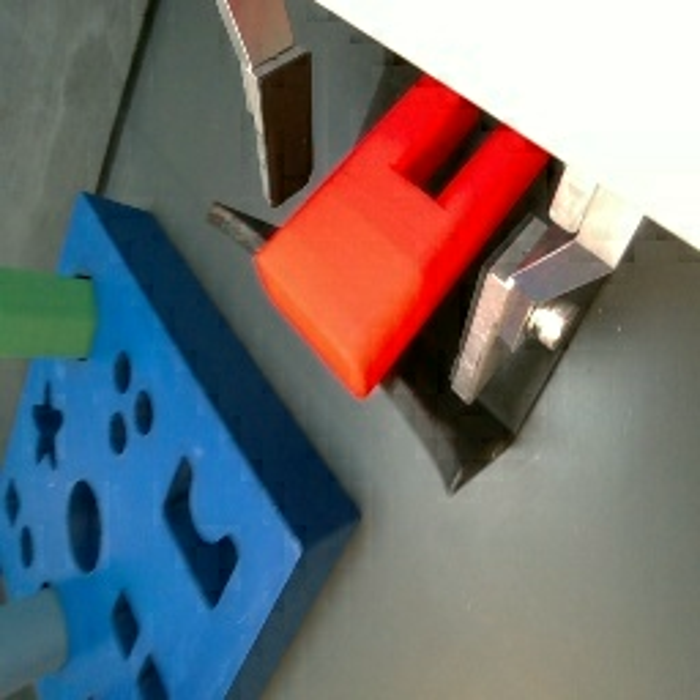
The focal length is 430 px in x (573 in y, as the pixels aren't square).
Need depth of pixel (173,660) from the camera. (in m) 0.214 m
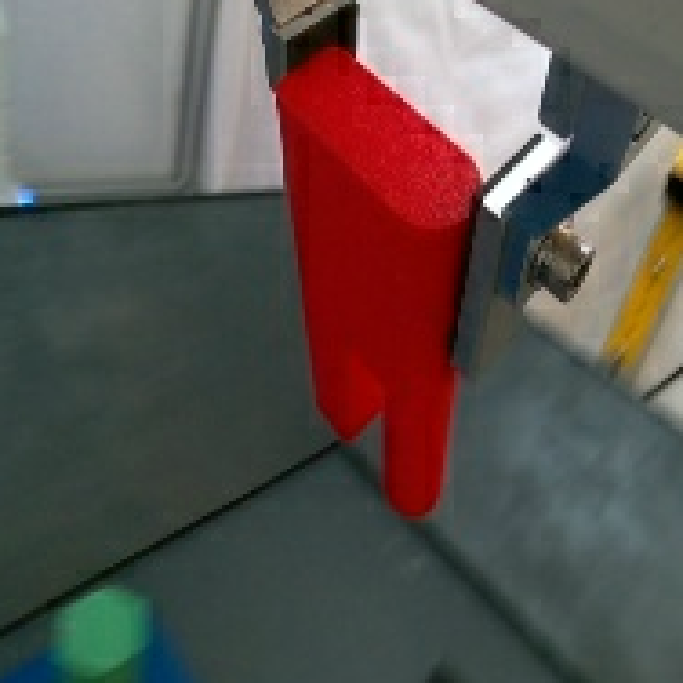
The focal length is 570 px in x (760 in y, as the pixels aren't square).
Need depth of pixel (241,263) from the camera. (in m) 0.554 m
